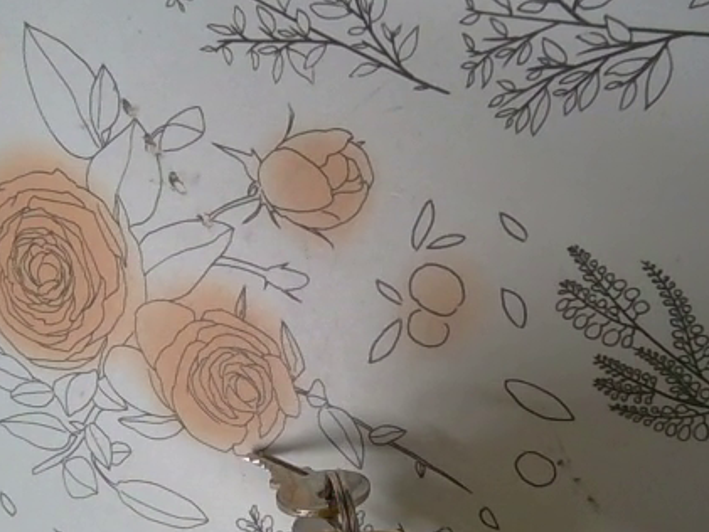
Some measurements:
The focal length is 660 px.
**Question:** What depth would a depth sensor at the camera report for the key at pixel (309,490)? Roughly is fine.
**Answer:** 112 millimetres

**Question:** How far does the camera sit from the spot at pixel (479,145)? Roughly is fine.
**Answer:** 98 millimetres

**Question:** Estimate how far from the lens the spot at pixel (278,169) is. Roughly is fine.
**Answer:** 108 millimetres

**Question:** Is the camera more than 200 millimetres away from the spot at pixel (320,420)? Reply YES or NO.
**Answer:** NO

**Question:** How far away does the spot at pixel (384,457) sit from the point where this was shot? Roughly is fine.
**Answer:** 109 millimetres

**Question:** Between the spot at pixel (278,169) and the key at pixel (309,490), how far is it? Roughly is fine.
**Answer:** 55 millimetres

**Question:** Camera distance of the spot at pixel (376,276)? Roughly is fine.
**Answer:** 105 millimetres

